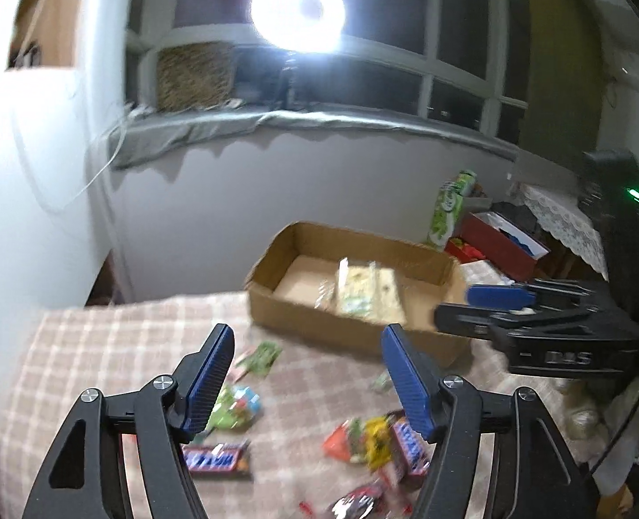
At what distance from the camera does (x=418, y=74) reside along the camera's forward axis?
4.397 feet

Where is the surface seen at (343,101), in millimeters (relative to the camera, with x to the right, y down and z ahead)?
(141, -873, 1323)

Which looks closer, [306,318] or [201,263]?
[306,318]

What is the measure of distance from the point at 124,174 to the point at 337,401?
692mm

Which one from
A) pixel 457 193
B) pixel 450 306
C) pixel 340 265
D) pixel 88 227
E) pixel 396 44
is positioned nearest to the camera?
pixel 450 306

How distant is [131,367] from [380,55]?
5.607 ft

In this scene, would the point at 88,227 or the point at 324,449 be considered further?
the point at 88,227

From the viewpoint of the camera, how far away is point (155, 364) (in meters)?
0.247

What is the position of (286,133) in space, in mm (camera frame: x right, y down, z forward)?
(-83, -322, 640)

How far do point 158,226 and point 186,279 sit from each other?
0.631 feet

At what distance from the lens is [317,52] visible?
1.124m

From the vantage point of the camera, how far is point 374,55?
120.2 cm

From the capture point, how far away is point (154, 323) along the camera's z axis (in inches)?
11.53

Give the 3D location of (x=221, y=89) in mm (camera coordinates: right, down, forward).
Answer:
(-445, -789, 1023)

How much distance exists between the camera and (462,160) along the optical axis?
862mm

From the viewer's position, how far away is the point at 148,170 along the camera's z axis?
0.562 metres

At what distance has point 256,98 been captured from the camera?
1060 millimetres

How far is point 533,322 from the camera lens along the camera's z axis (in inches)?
3.88

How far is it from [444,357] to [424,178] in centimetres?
73.7

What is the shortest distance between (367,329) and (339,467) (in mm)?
139

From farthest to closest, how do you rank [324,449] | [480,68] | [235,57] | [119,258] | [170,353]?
[480,68], [235,57], [119,258], [170,353], [324,449]

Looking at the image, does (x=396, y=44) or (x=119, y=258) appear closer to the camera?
(x=119, y=258)

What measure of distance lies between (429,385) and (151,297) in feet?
2.946
